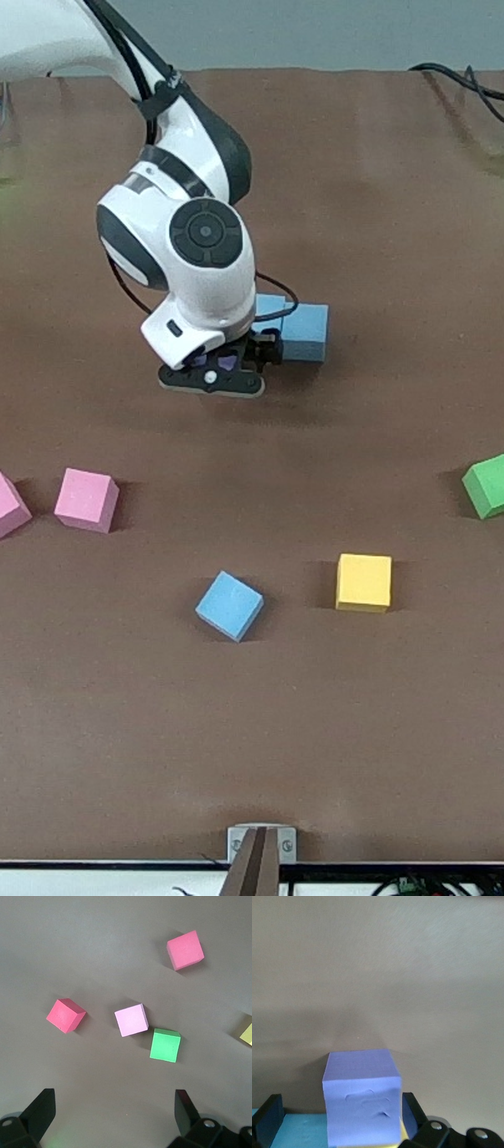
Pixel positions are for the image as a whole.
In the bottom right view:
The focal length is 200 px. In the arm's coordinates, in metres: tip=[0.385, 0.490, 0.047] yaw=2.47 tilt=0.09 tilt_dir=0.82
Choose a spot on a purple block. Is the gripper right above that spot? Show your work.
Purple block: pixel (363, 1095)
Spot straight below the gripper: (342, 1096)
Error right in the image: about 0.017 m
Error up in the image: about 0.008 m
Image right, in the arm's axes = (cos(yaw), sin(yaw)) = (cos(2.47), sin(2.47)) = (-0.783, 0.622)
Image up, in the arm's axes = (-sin(yaw), cos(yaw)) = (-0.622, -0.783)
Move = error right * image right + error up * image up = 0.017 * (-0.783, 0.622) + 0.008 * (-0.622, -0.783) = (-0.018, 0.004) m
Target = tip + move = (0.385, 0.490) + (-0.018, 0.004) = (0.367, 0.494) m
Length of the move = sqrt((-0.018)^2 + 0.004^2) = 0.018 m
Lined up (within 0.02 m)? 0.018 < 0.02, so yes
